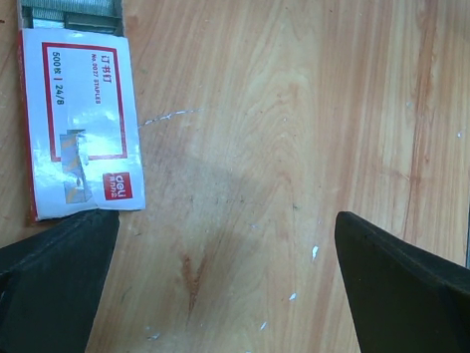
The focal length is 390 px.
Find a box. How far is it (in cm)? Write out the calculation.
Location: (76, 79)
Edges: (21, 81), (131, 72)
Span in the image = sqrt((131 - 21)^2 + (81 - 72)^2) = 110 px
Real span ≈ 3.9 cm
Distance from the camera = focal length * real span / span in the image = 390 * 3.9 / 110 = 13.8 cm
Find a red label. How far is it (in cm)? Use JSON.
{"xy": [116, 182], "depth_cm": 14.3}
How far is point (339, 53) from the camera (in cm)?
23.1
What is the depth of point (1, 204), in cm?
13.5
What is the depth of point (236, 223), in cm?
18.1
